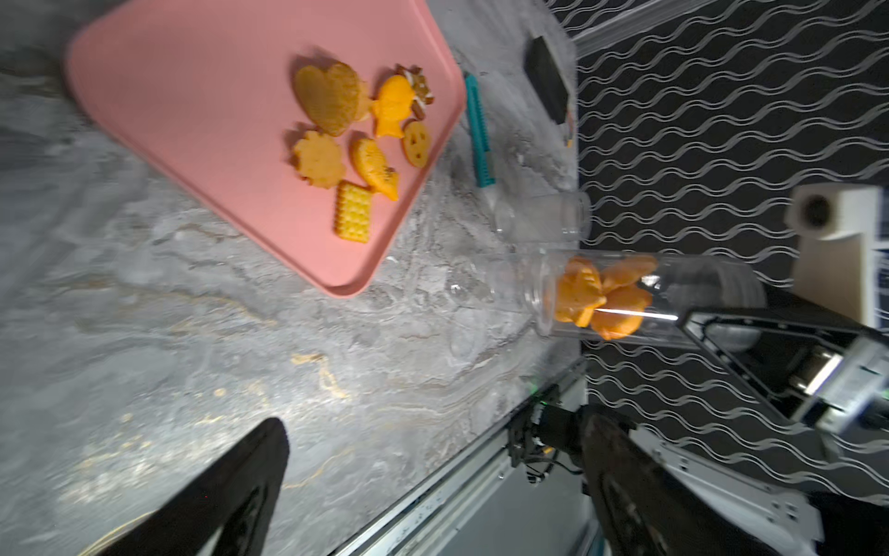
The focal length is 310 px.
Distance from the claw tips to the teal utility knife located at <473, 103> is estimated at 0.410 meters.
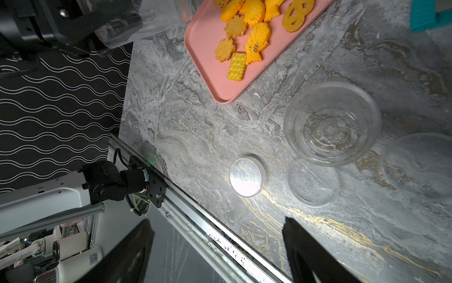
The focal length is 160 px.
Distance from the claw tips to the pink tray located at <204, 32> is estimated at 0.377 meters.
